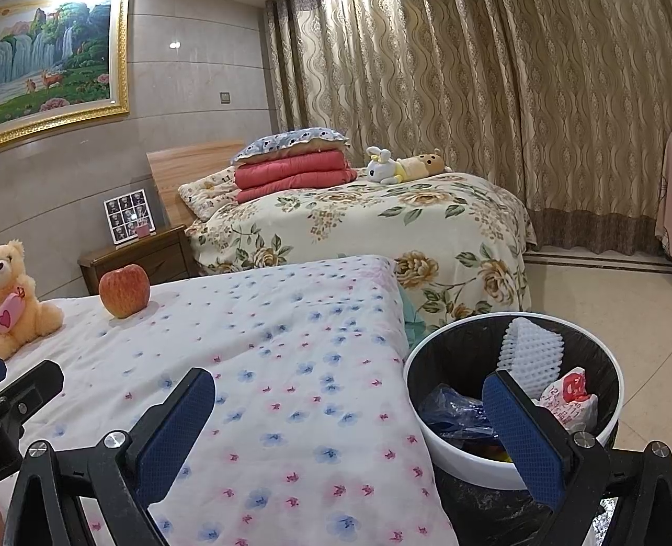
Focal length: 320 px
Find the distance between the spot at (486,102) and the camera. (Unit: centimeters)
157.4
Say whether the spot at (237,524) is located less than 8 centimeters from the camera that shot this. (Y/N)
N
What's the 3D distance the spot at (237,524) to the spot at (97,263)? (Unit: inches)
54.5
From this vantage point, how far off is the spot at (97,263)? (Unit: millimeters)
1102
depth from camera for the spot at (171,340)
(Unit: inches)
13.5
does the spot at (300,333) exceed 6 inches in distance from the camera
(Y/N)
Y
